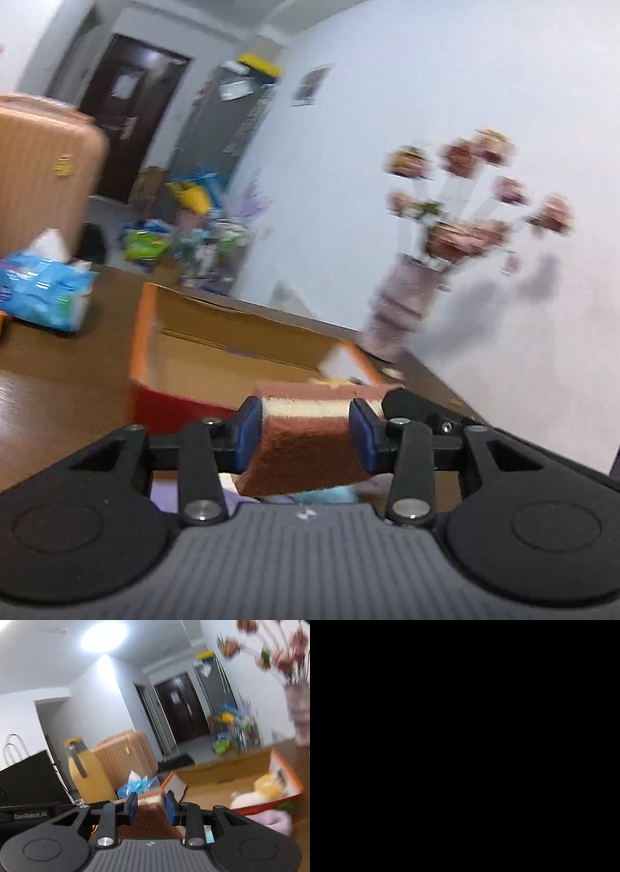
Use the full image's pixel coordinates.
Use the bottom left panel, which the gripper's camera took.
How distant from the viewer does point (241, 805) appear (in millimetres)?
243

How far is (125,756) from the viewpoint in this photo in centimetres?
62.8

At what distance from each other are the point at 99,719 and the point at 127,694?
778 millimetres

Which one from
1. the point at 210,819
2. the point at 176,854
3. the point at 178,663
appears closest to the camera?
the point at 176,854

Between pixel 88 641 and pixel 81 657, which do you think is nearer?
pixel 88 641

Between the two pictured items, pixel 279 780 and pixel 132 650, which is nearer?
pixel 279 780

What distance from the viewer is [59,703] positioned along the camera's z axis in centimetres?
341.1

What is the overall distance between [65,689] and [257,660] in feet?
13.00

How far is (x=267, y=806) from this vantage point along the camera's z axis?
188 mm

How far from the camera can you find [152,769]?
67.3 centimetres

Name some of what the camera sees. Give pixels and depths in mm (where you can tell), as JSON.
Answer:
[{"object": "black paper bag", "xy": [26, 774], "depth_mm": 415}, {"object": "box", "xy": [288, 774]}]

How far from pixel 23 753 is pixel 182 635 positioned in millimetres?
4090

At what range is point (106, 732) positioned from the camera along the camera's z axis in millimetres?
3141

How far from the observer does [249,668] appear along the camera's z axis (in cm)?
123.0

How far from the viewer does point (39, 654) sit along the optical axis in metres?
1.62

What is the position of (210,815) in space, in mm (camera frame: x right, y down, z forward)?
(35, 42, 84)

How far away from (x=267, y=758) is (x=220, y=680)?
2798 millimetres

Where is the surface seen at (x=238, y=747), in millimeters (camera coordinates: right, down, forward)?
(1262, -1, 2113)
